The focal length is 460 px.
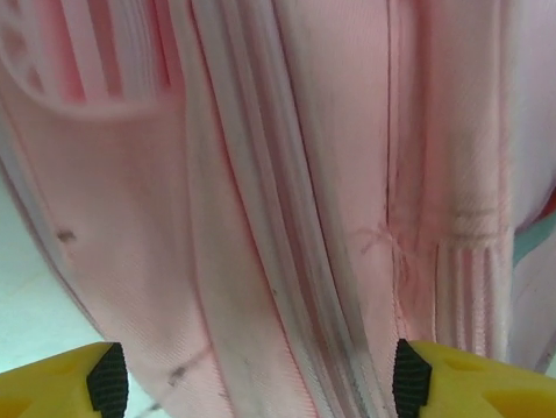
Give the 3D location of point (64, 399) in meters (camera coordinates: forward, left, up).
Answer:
(0.067, 0.032, -0.029)

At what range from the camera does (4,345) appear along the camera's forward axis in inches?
5.85

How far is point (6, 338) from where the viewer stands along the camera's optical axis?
148 mm

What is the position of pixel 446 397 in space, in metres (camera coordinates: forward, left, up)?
(0.072, -0.026, -0.029)

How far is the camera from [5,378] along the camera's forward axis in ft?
0.24

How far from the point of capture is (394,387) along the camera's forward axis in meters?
0.10

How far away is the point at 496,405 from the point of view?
0.07 meters

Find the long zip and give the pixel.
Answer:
(233, 147)

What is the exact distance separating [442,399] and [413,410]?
15mm

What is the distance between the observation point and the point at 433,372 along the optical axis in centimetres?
7.8

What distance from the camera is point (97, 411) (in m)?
0.08

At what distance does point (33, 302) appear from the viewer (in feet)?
0.50

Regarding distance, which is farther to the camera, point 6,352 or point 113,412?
point 6,352
